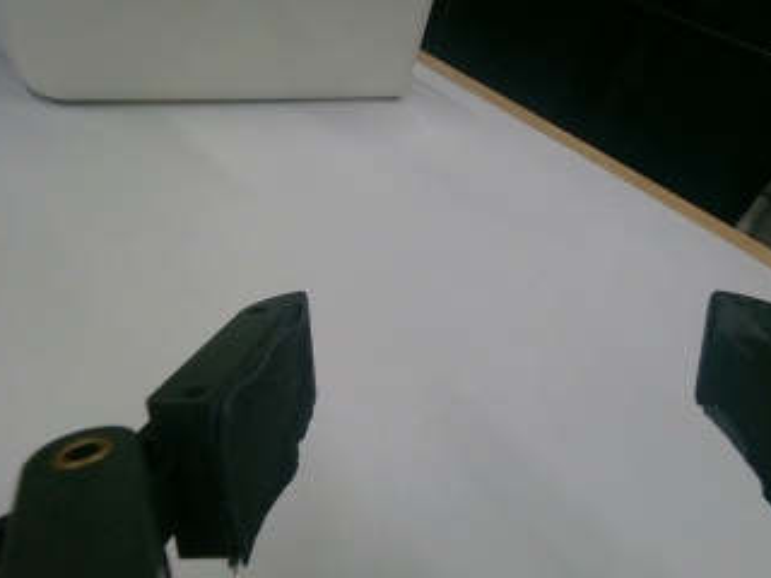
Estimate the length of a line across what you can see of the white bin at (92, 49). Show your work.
True size ≈ 26.0 cm
Opposite edges: (6, 50), (418, 50)
Size in pixels = 418 − 6 = 412 px
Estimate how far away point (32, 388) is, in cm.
15.9
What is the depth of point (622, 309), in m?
0.290
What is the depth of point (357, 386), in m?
0.196
